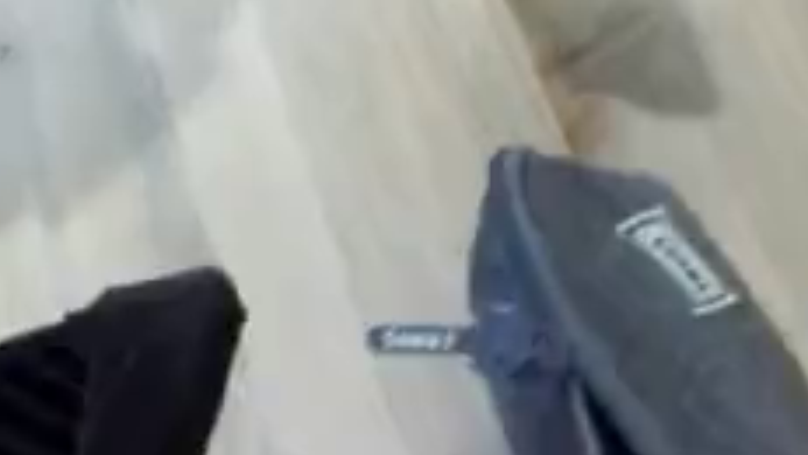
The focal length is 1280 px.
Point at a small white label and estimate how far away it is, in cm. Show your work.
Pixel: (648, 229)
Edges: (634, 214), (723, 307)
Apparent size = sqrt((723 - 634)^2 + (307 - 214)^2) = 129 px
Real size ≈ 3.8 cm
Distance = focal length * real size / apparent size = 1280 * 3.8 / 129 = 37.7 cm
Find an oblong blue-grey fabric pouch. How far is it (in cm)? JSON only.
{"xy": [648, 383], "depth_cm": 32.0}
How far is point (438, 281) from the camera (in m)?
0.438
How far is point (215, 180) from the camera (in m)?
0.474
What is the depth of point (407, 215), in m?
0.446
